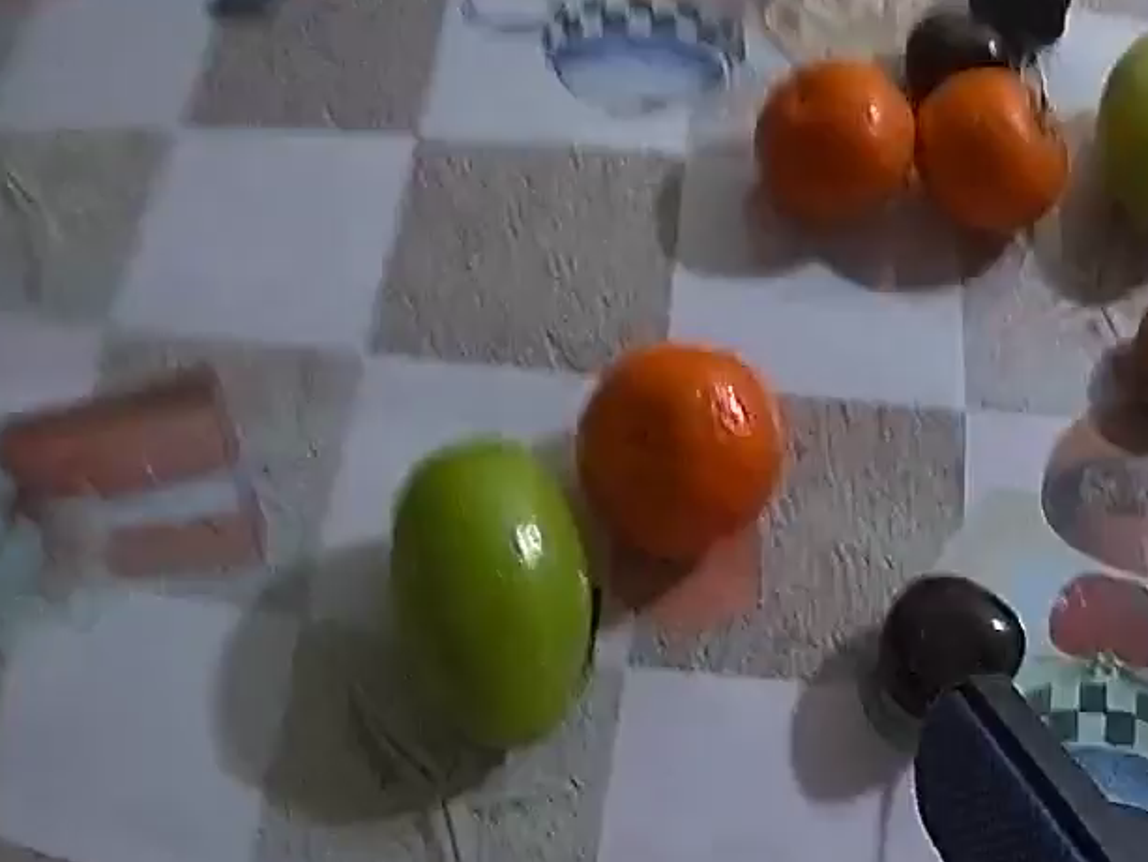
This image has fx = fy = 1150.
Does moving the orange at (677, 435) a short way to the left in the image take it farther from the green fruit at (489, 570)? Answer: No.
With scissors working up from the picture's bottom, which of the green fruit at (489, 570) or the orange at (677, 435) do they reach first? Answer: The green fruit.
